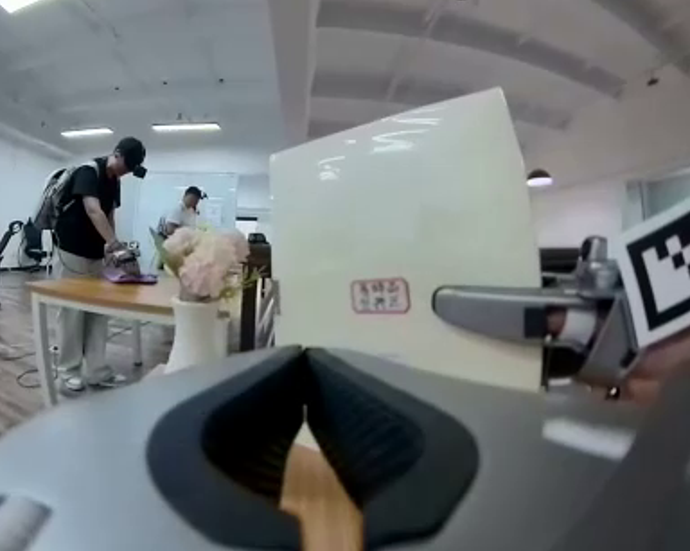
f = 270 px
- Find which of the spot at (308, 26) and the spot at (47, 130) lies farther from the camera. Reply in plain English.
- The spot at (47, 130) is further away.
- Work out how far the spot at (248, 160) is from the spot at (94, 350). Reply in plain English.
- They're about 4.14m apart.
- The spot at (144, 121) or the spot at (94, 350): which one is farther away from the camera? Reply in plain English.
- The spot at (144, 121) is the farther one.
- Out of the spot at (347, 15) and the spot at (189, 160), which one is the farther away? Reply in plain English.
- The spot at (189, 160), it's more distant.
